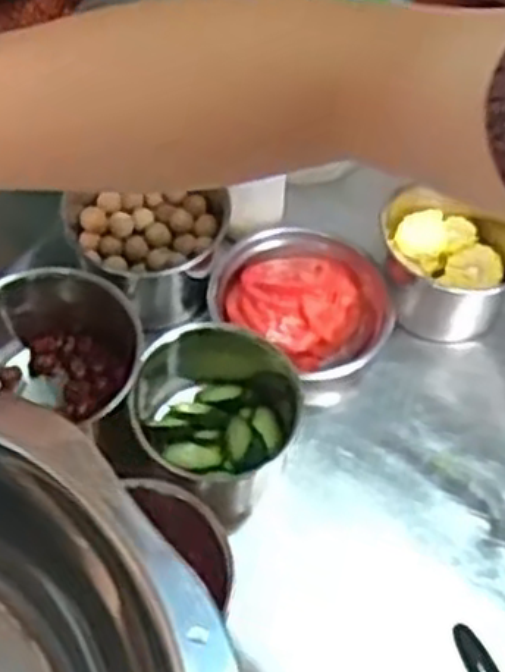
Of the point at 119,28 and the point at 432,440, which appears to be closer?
the point at 119,28

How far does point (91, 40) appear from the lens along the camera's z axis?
1.347 ft

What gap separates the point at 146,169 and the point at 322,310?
1.586 ft

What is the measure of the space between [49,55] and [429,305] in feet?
1.982

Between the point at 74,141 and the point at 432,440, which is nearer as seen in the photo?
the point at 74,141

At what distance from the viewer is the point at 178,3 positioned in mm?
423

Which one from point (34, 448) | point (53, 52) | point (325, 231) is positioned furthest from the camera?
point (325, 231)

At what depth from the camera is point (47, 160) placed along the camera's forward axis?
433 millimetres

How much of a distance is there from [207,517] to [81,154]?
15.38 inches

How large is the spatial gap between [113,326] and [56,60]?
51.3 centimetres

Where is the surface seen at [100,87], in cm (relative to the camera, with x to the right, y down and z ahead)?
(-6.6, -10.8, 41.4)

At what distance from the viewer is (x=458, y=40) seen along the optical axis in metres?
0.397

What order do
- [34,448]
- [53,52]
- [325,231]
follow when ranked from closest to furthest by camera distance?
[53,52] < [34,448] < [325,231]

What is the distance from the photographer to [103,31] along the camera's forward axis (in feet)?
1.348

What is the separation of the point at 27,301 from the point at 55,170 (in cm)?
46.5

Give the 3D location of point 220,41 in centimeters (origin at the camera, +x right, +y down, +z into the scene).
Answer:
(-1.3, -12.6, 40.7)

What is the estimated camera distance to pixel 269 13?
41.0 centimetres

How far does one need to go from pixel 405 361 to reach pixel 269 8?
0.566m

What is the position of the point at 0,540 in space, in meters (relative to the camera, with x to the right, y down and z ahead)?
(-0.127, 0.101, 0.507)

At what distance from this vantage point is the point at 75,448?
0.506 metres

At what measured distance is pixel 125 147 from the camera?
1.421 ft

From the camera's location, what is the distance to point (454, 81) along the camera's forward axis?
1.296 feet
